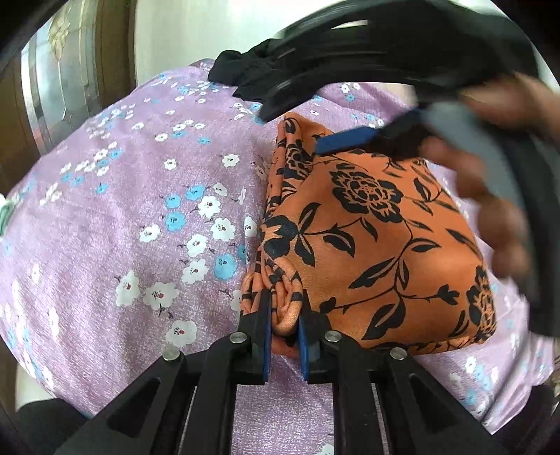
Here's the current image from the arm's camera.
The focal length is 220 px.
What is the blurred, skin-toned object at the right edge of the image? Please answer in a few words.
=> A person's hand
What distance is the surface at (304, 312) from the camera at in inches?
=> 3.8
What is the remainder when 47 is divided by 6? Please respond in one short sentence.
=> The remainder is 5.
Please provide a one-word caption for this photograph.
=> Folding
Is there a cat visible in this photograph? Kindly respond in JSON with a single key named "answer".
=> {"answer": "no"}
